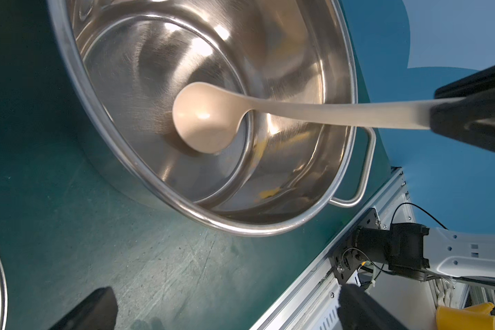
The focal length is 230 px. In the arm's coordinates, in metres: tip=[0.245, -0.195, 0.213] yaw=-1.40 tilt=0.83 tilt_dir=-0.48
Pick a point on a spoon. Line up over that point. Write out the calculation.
Spoon: at (210, 110)
Where the gripper would land: (129, 226)
Gap right in the image ≈ 0.069 m
Gap up in the image ≈ 0.121 m
Image right, in the arm's axes = (cos(yaw), sin(yaw)) = (cos(-1.40), sin(-1.40)) = (0.170, -0.985)
Image up, in the arm's axes = (-sin(yaw), cos(yaw)) = (0.985, 0.170)
Move = gap right × image right + gap up × image up = 0.069 × (0.170, -0.985) + 0.121 × (0.985, 0.170) = (0.131, -0.047) m
Target = tip + move = (0.245, -0.195) + (0.131, -0.047) = (0.376, -0.242) m
Length of the move = √(0.131² + (-0.047)²) = 0.139 m
Lined up before moving (within 0.02 m)? 0.139 ≥ 0.02, so no
